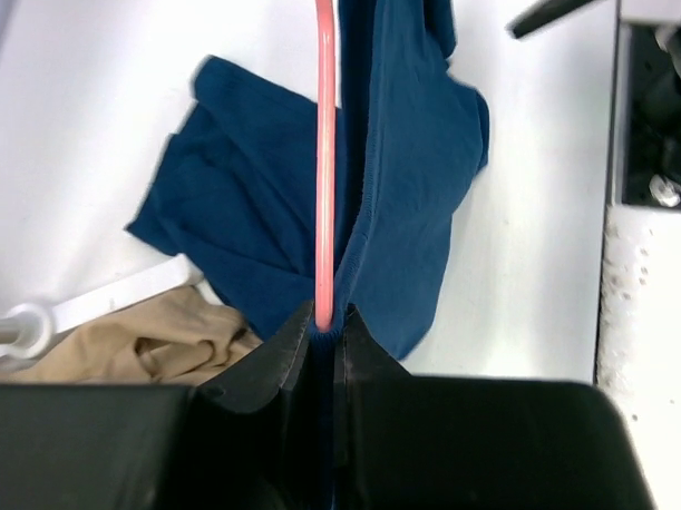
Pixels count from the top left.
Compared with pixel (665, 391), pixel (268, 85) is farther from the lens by 8.8 cm.
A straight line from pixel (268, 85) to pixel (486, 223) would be 27.5 cm long.
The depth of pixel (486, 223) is 43.3 cm.
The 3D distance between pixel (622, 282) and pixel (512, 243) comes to 10.8 cm.
